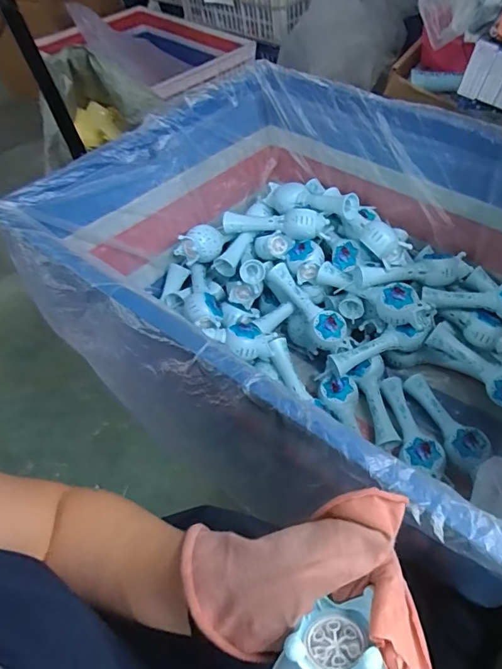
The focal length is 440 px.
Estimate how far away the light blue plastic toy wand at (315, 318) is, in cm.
91.4
